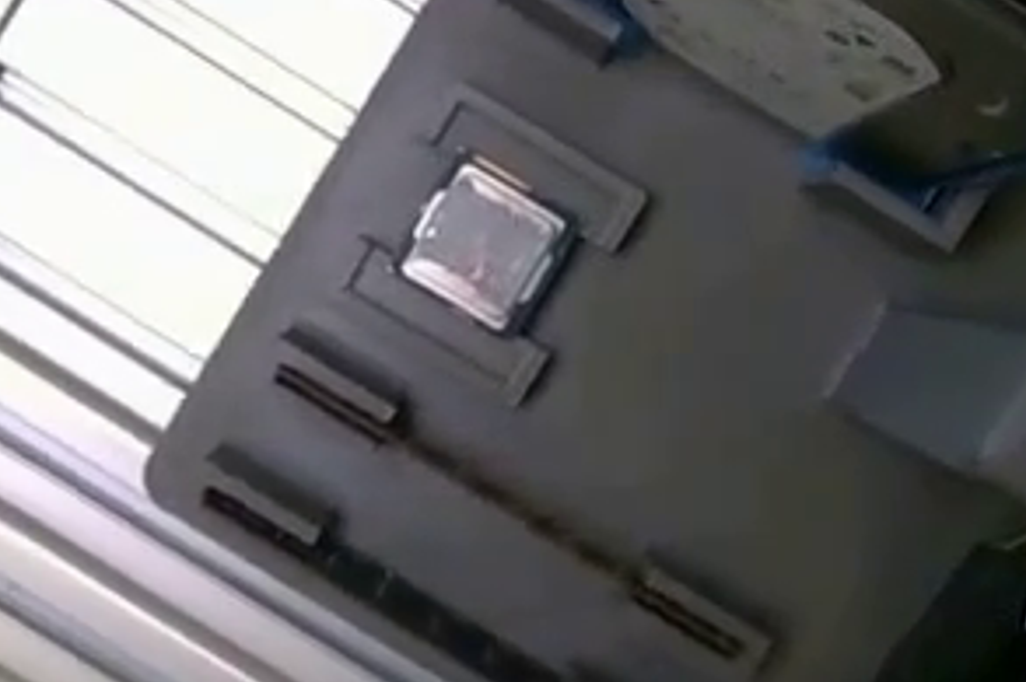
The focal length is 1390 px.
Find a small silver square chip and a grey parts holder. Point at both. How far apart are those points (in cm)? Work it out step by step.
Small silver square chip: at (488, 243), depth ≈ 34.6 cm
Grey parts holder: at (621, 487), depth ≈ 35.9 cm
Offset across the image ≈ 7.2 cm
Depth offset = 35.9 - 34.6 = 1.3 cm
Distance = √(offset across the image² + depth offset²) = √(7.2² + 1.3²) = 7.3 cm
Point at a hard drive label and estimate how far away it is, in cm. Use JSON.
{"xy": [730, 1], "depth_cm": 27.6}
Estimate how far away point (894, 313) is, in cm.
35.1
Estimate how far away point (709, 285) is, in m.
0.356
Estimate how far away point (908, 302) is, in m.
0.356
